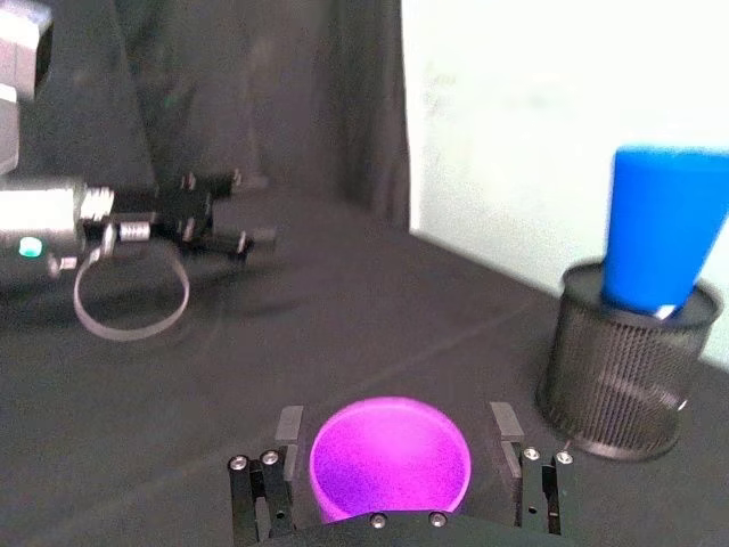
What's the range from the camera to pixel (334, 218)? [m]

0.700 m

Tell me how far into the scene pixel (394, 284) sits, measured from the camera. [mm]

494 mm

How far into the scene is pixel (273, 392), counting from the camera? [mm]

334 mm

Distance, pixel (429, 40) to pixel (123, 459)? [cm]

89.4 cm

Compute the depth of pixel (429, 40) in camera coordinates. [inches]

35.2 in

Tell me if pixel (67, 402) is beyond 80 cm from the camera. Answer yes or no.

no

